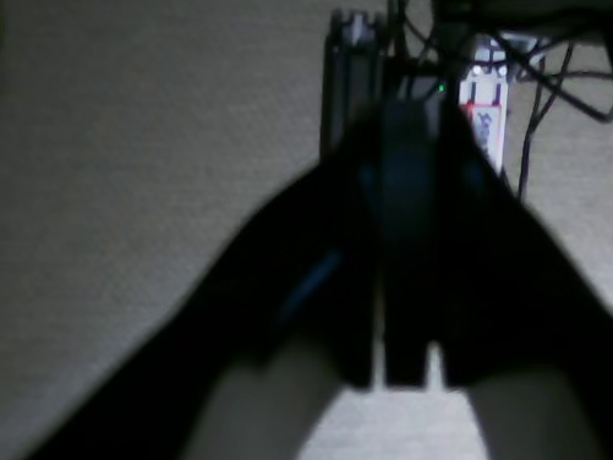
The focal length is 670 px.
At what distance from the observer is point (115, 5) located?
745 mm

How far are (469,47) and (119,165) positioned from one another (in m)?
0.417

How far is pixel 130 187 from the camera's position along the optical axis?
2.648ft

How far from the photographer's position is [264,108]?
0.778 metres

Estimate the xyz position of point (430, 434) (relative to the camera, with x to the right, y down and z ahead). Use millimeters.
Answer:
(172, 281, 905)

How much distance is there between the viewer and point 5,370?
876mm

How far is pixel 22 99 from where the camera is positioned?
77.7 cm

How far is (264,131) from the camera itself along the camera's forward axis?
786 mm

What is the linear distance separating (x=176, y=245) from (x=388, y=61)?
0.332 m

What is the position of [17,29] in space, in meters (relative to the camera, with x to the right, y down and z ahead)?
(-0.301, -0.214, 0.755)

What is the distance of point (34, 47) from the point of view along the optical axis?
2.494 feet

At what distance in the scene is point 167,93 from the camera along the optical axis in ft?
2.541

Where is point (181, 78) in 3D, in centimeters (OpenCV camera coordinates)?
(-13.5, -17.0, 76.9)

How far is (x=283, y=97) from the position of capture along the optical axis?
774 millimetres

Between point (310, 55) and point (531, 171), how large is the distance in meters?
0.322
